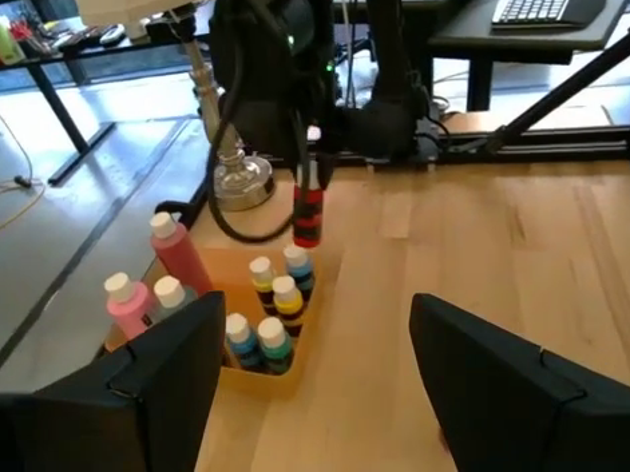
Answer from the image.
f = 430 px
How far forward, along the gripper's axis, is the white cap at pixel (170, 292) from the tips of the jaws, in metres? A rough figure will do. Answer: The white cap at pixel (170, 292) is 0.31 metres ahead.
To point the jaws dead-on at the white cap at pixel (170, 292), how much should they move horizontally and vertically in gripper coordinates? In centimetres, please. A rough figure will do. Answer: In the gripper's frame, pointing the fingers straight at the white cap at pixel (170, 292) calls for a shift of 12 centimetres to the left and 16 centimetres down.
